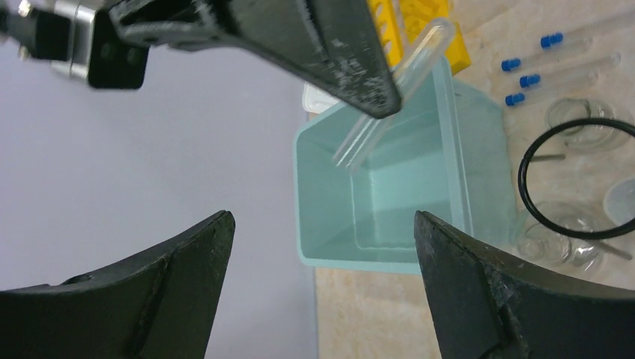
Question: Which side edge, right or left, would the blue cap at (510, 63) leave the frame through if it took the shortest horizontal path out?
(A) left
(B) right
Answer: B

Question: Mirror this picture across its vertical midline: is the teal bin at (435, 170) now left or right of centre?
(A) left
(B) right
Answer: A

